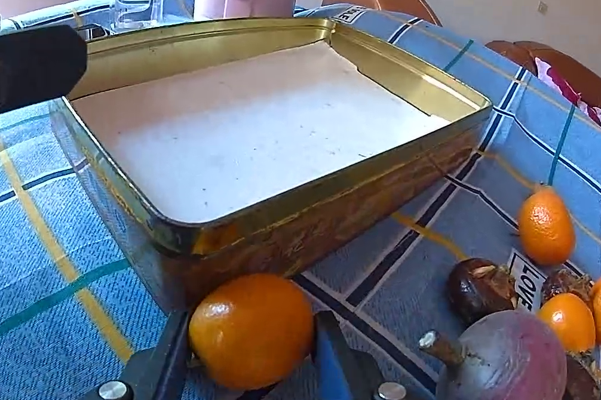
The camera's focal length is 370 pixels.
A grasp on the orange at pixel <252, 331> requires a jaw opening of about 0.037 meters.
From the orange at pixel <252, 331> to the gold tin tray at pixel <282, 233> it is 0.038 meters.
